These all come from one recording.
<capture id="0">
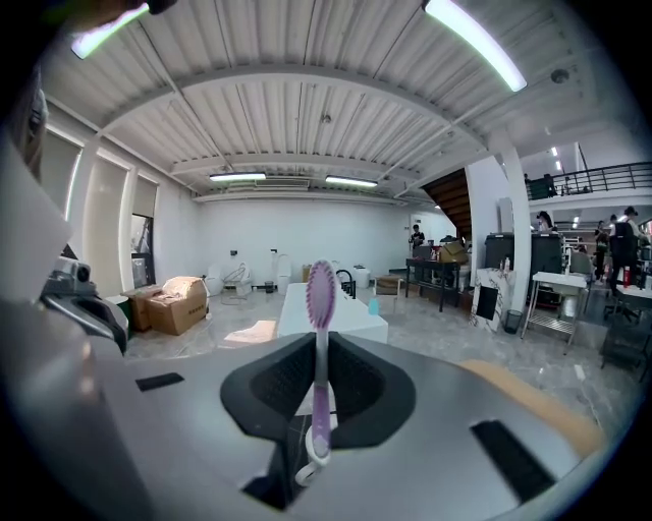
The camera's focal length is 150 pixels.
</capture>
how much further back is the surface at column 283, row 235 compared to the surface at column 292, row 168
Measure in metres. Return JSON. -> {"estimate_m": 1.04}
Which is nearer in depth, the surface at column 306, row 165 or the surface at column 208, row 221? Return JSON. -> {"estimate": "surface at column 306, row 165"}
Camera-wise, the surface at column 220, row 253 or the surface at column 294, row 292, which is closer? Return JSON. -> {"estimate": "surface at column 294, row 292"}
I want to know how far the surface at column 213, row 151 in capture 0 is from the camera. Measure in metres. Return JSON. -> {"estimate_m": 2.18}
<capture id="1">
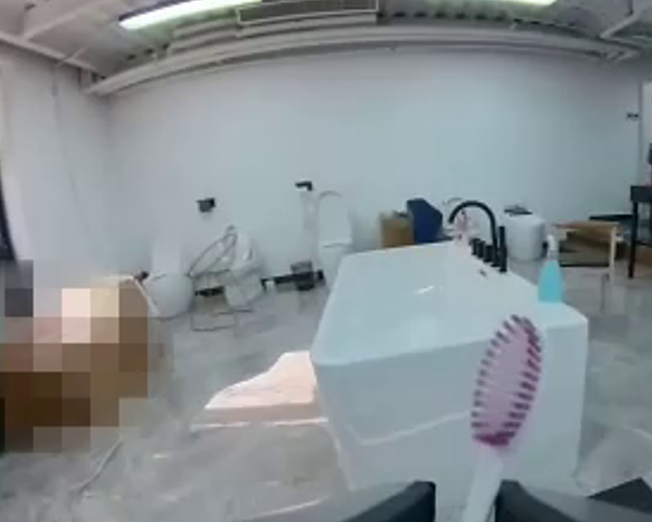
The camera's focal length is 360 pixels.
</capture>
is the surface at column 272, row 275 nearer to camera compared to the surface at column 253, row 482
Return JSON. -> {"estimate": false}
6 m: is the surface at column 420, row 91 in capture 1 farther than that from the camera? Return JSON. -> {"estimate": false}
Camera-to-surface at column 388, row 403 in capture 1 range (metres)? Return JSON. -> {"estimate_m": 0.88}
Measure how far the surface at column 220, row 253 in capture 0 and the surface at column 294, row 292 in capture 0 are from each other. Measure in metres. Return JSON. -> {"estimate_m": 3.34}
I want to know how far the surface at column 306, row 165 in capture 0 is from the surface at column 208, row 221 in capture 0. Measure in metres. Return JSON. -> {"estimate_m": 3.31}
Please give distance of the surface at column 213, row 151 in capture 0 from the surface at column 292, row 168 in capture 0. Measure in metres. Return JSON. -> {"estimate_m": 1.65}
